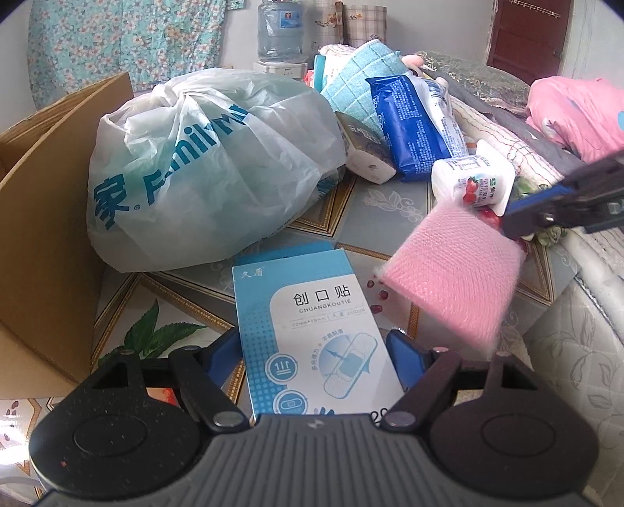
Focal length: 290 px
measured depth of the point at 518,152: 10.7 in
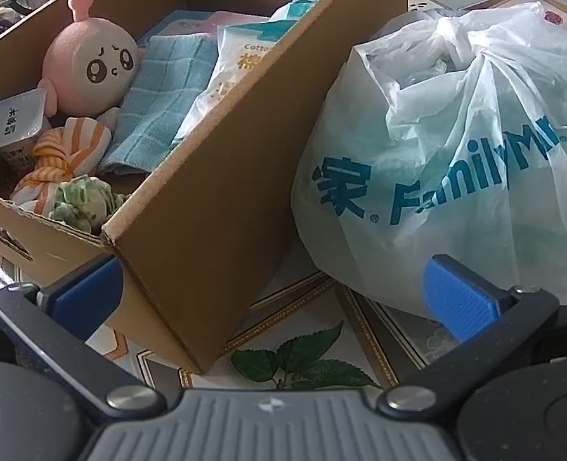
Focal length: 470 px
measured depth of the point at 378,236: 9.0 in
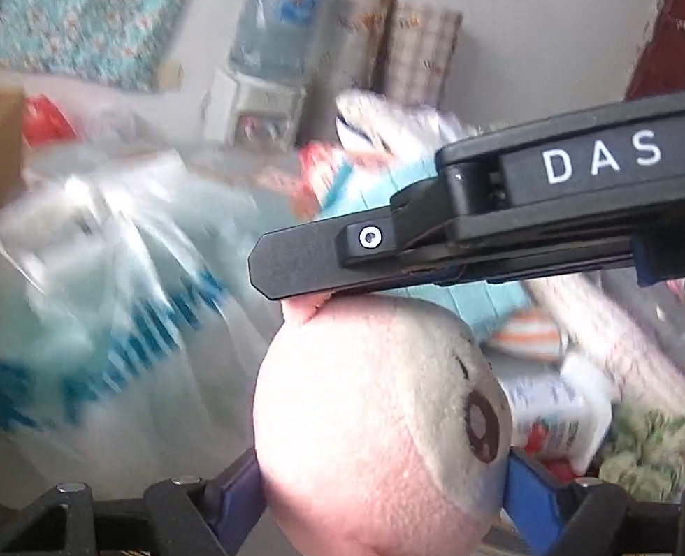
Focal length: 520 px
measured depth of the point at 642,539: 3.0 in
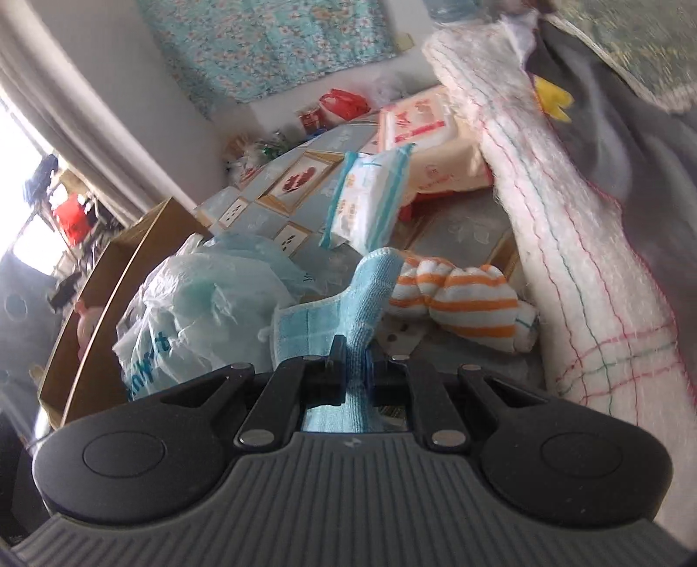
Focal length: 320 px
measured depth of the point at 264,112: 69.8 in
